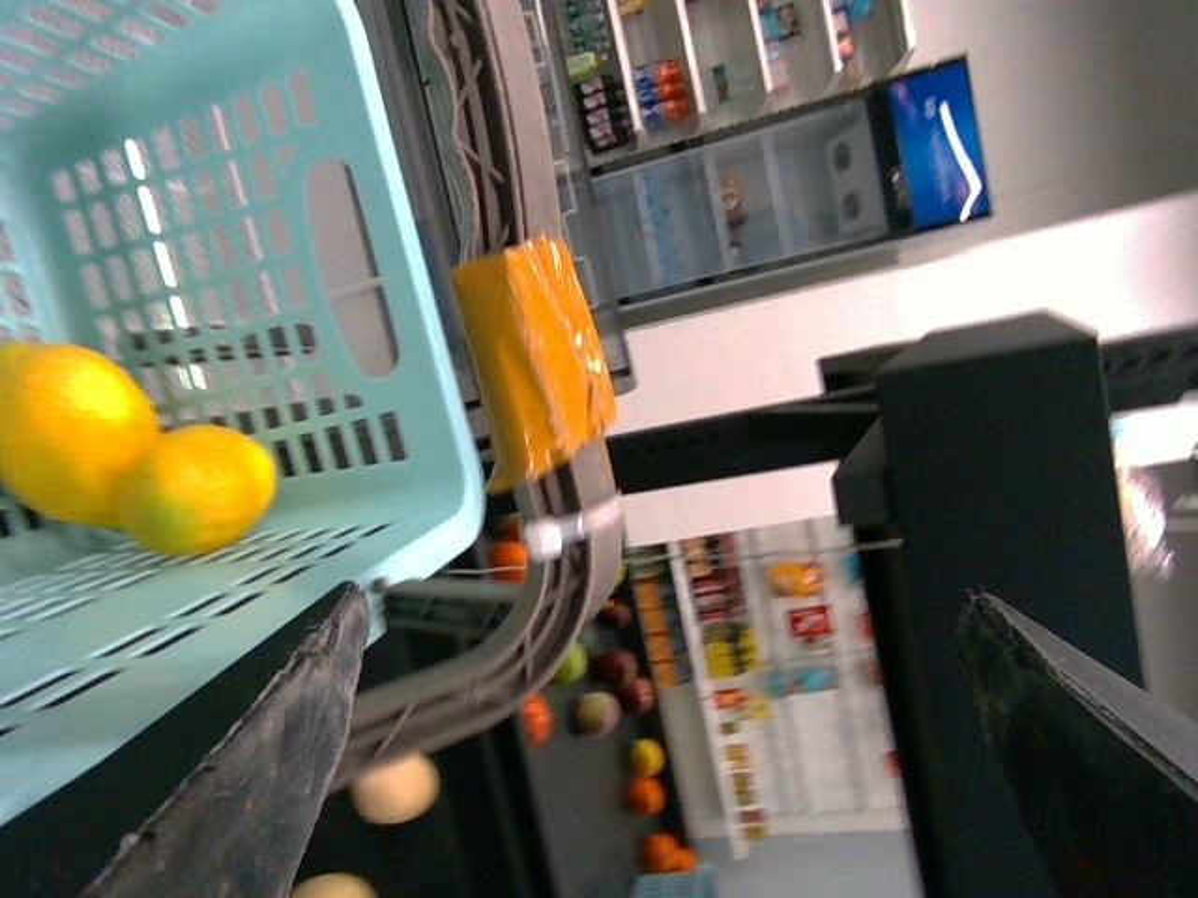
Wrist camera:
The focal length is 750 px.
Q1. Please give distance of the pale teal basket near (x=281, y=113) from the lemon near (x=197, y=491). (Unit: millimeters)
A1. 183 millimeters

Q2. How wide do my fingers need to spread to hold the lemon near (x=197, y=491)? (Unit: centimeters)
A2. 5.3 centimeters

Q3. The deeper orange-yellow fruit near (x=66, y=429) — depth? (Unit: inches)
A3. 12.1 inches

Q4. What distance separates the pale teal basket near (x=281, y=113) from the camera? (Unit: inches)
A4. 13.9 inches

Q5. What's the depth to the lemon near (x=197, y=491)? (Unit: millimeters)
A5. 318 millimeters

